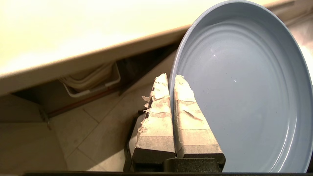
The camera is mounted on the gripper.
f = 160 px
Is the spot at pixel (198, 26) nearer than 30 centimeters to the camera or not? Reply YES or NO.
YES.

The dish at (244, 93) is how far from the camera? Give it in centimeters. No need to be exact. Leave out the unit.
17

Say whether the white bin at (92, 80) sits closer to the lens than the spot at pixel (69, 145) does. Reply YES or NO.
YES.

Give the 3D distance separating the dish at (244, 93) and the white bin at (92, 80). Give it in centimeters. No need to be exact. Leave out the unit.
64

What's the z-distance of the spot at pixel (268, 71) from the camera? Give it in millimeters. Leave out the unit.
182

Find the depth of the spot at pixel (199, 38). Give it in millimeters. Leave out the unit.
148

